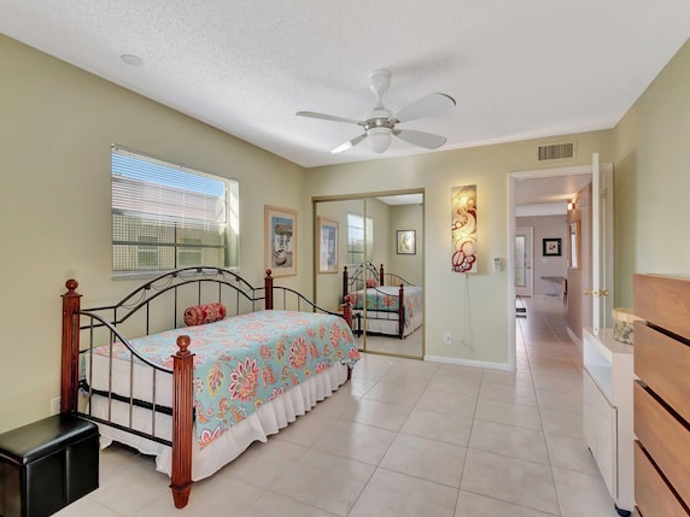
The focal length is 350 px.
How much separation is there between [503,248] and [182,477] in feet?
12.1

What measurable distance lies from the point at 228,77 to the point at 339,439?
275cm

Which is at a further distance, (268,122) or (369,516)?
(268,122)

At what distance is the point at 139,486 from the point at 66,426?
1.77 ft

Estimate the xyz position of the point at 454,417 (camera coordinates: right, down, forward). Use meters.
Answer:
(0.89, 1.29, 2.86)

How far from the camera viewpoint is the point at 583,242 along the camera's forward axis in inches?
201

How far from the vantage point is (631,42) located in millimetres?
2134

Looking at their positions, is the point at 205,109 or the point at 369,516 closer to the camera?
the point at 369,516

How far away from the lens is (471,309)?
4.19 m

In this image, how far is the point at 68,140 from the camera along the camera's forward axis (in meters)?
2.37

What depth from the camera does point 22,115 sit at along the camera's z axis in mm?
2139

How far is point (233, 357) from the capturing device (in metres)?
2.24

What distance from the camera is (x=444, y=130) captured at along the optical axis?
11.9ft

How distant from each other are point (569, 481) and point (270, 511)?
170 centimetres

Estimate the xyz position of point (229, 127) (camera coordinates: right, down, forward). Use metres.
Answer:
(-1.18, -1.34, 3.56)

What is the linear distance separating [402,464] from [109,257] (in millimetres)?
2546

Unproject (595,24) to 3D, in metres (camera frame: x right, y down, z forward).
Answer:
(1.39, -1.30, 1.97)

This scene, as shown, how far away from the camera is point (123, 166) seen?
9.05ft

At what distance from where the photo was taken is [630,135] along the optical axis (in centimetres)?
305

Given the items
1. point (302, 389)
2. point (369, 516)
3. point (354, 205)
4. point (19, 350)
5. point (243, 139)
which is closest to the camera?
point (369, 516)

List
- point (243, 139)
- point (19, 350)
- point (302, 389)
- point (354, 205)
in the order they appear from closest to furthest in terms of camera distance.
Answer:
point (19, 350) < point (302, 389) < point (243, 139) < point (354, 205)

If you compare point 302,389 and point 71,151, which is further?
point 302,389

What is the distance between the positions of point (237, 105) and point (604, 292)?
135 inches
